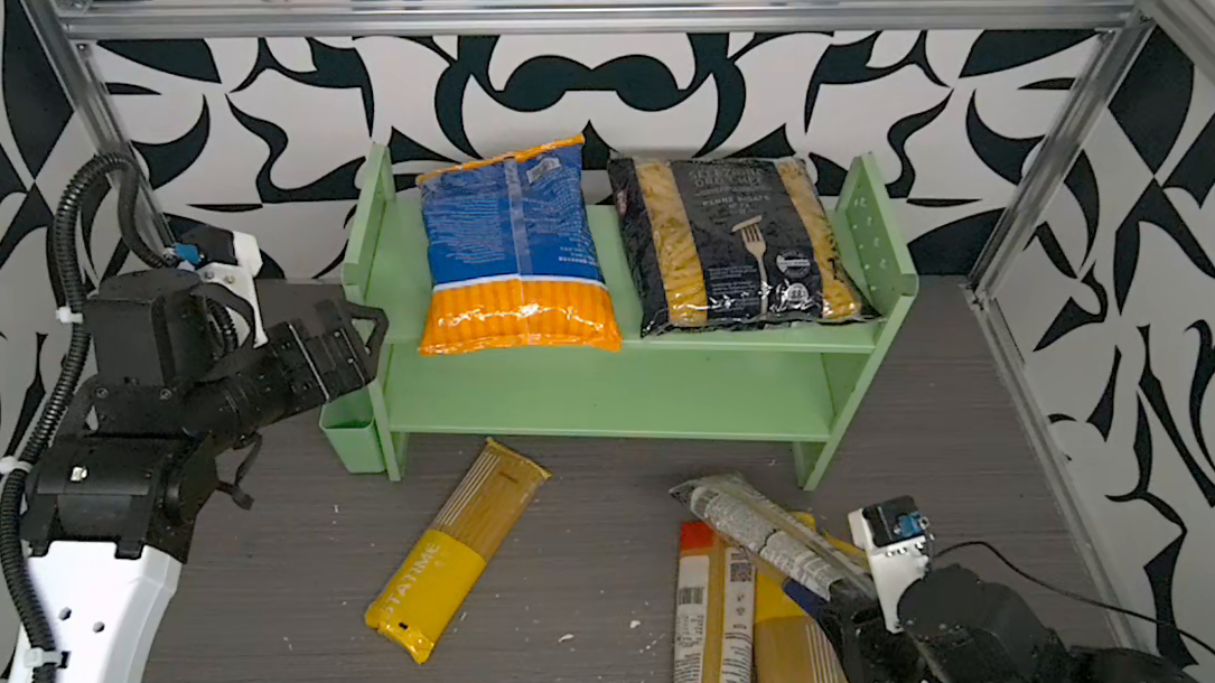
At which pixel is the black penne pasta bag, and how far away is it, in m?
(739, 242), 0.801 m
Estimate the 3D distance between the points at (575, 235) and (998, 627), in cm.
48.7
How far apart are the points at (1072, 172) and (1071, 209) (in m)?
0.05
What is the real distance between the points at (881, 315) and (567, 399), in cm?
33.6
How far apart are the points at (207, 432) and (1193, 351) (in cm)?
94.7
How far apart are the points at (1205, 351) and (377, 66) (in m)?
0.95
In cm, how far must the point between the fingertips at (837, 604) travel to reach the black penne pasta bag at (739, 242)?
33.6
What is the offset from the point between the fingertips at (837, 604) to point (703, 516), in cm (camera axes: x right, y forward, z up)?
-8.9, 12.9, 5.2
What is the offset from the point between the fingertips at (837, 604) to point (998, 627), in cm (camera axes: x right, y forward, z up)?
1.2, -23.5, 5.2
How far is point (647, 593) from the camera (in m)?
0.93
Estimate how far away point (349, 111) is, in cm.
106.4
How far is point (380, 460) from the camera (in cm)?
98.0
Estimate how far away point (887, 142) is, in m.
1.10
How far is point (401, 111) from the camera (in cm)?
106.6
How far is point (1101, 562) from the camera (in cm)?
100.0
